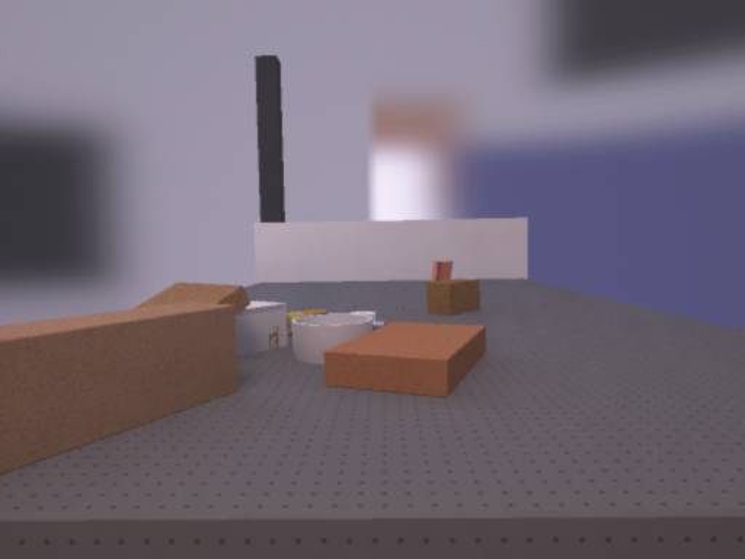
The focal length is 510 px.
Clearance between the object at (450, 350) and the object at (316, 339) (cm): 0.4
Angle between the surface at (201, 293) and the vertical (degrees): 65
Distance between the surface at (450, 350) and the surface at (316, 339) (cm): 12.7
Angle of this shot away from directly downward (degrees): 86
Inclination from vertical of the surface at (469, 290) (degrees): 0
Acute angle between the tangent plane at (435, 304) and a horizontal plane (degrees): 90
